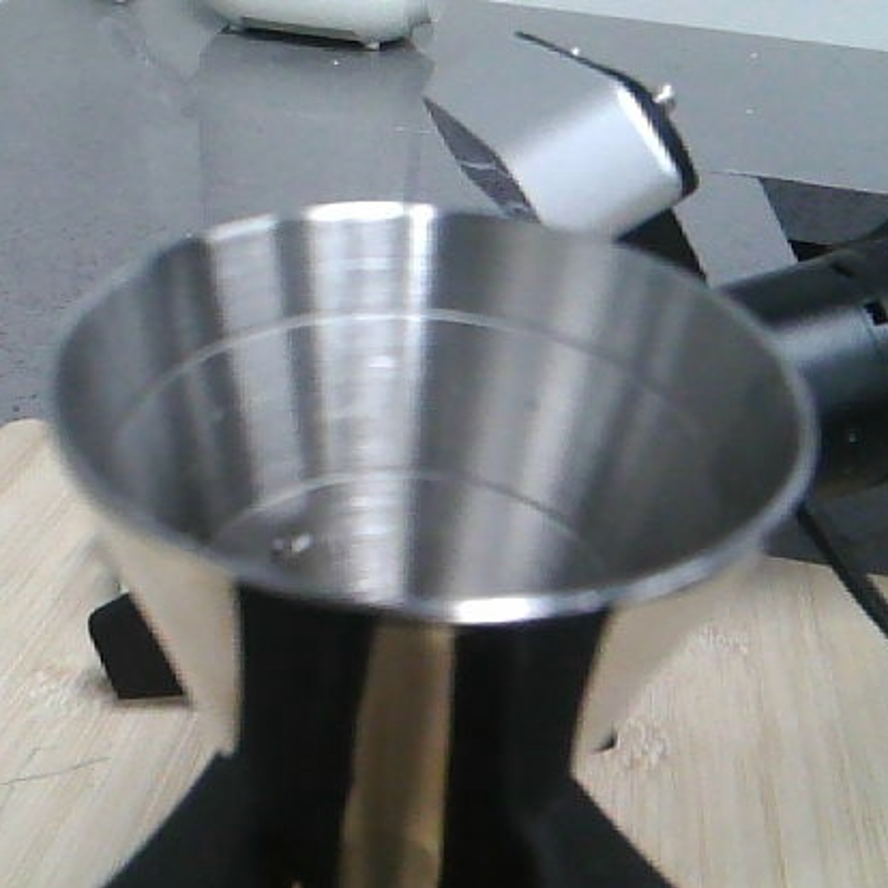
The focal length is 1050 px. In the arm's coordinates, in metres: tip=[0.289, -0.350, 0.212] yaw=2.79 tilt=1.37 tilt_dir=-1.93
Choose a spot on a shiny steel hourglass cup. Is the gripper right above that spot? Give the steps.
Shiny steel hourglass cup: at (430, 408)
Spot straight below the gripper: (383, 772)
Offset right in the image ≈ 0.002 m
Offset up in the image ≈ -0.002 m
Image right, in the arm's axes = (cos(yaw), sin(yaw)) = (cos(2.79), sin(2.79)) = (-0.939, 0.344)
Image up, in the arm's axes = (-sin(yaw), cos(yaw)) = (-0.344, -0.939)
Move = offset right × image right + offset up × image up = 0.002 × (-0.939, 0.344) + (-0.002) × (-0.344, -0.939) = (-0.001, 0.003) m
Goal = tip + move = (0.289, -0.350) + (-0.001, 0.003) = (0.288, -0.347) m
Distance to move = √((-0.001)² + 0.003²) = 0.003 m
Lined up (within 0.02 m)? 0.003 < 0.02, so yes
